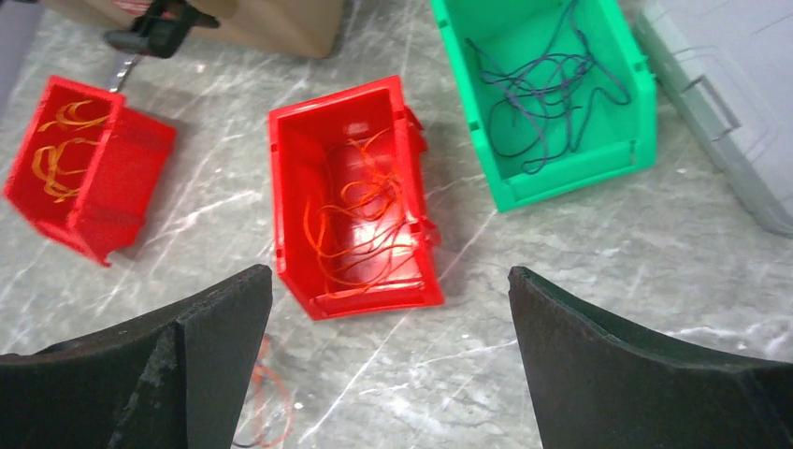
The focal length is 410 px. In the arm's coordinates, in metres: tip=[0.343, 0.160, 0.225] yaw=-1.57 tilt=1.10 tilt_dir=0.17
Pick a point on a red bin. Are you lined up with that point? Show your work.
Red bin: pixel (103, 159)
Going straight down, the gripper lands at: (475, 291)
Error right in the picture ≈ -0.352 m
Error up in the picture ≈ 0.130 m
Picture right, in the arm's axes = (cos(yaw), sin(yaw)) = (cos(-1.57), sin(-1.57)) = (0.001, -1.000)
Picture up, in the arm's axes = (-sin(yaw), cos(yaw)) = (1.000, 0.001)
Move = error right × picture right + error up × picture up = -0.352 × (0.001, -1.000) + 0.130 × (1.000, 0.001) = (0.130, 0.352) m
New position = tip + move = (0.343, 0.160) + (0.130, 0.352) = (0.473, 0.512) m
Distance to move = √(0.130² + 0.352²) = 0.375 m
Lined up (within 0.02 m)? 0.375 ≥ 0.02, so no
